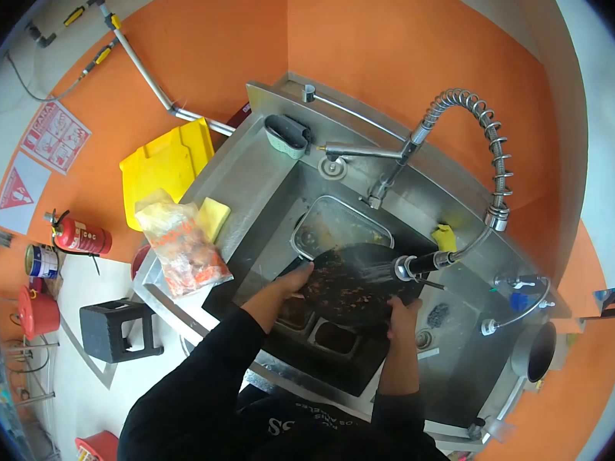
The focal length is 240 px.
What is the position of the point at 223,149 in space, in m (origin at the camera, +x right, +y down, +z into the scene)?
(-0.253, -0.245, 0.650)

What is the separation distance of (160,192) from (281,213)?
0.478m

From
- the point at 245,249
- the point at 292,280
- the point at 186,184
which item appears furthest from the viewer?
the point at 245,249

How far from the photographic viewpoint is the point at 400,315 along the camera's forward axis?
441 millimetres

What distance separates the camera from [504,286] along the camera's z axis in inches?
23.15

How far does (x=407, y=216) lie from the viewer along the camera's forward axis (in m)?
0.639

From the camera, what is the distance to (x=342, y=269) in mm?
682

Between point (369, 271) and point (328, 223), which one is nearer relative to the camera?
point (369, 271)

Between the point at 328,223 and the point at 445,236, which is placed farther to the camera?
the point at 328,223

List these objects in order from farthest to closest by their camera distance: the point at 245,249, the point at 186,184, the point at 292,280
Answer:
the point at 245,249, the point at 186,184, the point at 292,280

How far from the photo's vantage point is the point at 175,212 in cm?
52.4

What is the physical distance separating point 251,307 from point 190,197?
366 millimetres

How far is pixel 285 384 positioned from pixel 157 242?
19.62 inches

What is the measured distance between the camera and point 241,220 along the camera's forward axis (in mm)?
615

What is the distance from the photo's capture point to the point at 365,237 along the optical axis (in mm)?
788

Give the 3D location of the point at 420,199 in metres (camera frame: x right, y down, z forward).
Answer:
(0.339, -0.093, 0.651)

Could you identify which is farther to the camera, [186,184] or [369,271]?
[186,184]

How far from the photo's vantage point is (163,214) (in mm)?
528

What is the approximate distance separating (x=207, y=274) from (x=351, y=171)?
0.489m

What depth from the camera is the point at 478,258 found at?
662 mm

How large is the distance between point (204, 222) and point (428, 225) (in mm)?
634

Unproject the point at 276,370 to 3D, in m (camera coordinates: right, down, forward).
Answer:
(-0.080, 0.360, 0.528)

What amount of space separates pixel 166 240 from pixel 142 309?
2.942 feet
